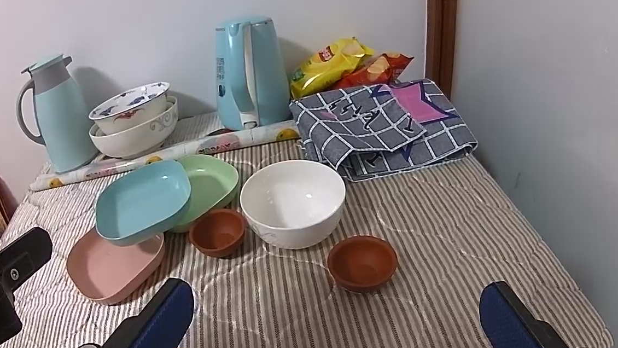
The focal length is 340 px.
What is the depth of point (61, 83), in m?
0.485
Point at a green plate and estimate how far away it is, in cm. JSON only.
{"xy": [213, 177], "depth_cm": 50.8}
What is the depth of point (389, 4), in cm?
68.2
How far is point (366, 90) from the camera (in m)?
0.563
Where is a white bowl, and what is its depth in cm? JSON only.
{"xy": [292, 201], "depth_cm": 43.2}
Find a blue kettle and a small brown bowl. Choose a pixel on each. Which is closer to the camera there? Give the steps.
Blue kettle: at (249, 68), depth ≈ 53.1 cm
Small brown bowl: at (362, 263), depth ≈ 36.5 cm
Depths: 36.5 < 53.1
Closer: small brown bowl
